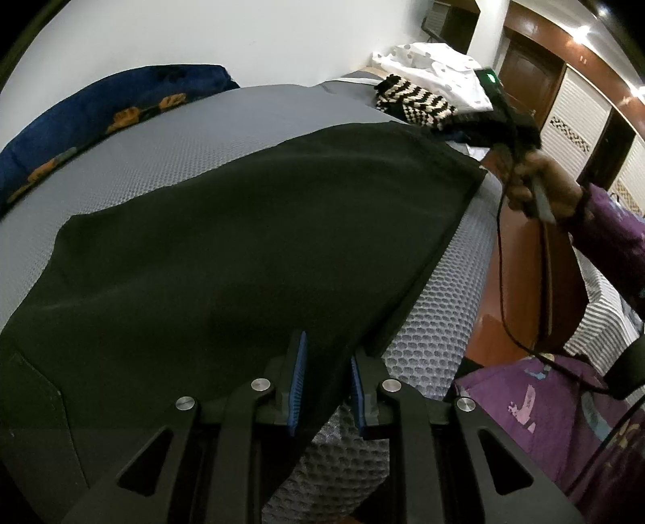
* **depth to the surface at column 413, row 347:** 124 millimetres.
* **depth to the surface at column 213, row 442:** 58 millimetres.
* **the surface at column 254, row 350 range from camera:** 119 millimetres.
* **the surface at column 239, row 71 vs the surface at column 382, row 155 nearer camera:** The surface at column 382, row 155.
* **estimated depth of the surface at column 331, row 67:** 641 millimetres.
